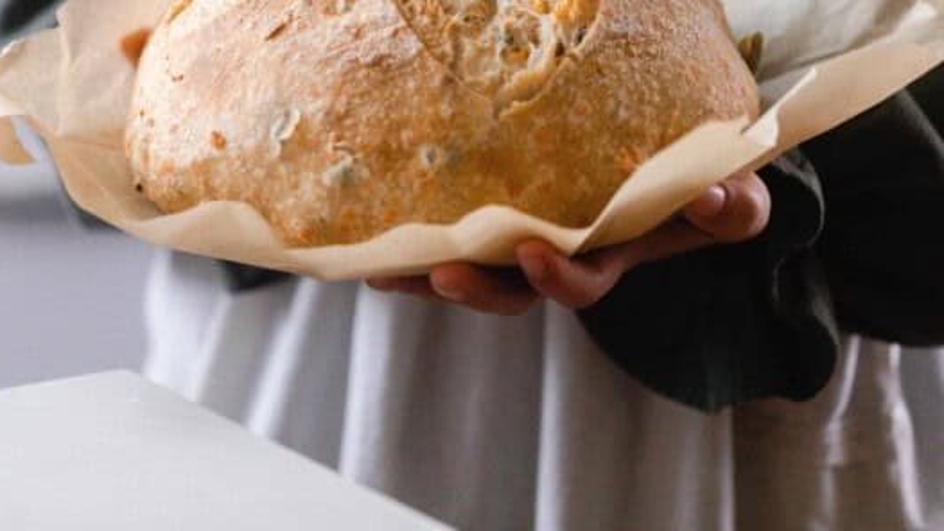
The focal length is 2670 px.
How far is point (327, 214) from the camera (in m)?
0.940
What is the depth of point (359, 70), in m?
0.942
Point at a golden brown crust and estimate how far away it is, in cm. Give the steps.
Location: (428, 65)
Endpoints: (131, 108), (724, 22)
Size in the image = √((724 - 131)² + (108 - 22)²) = 599 px
Actual size ≈ 21.5 cm
Distance from the camera = focal length · actual size / size in the image = 2670 · 21.5 / 599 = 95.8 cm
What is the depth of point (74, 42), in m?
1.065
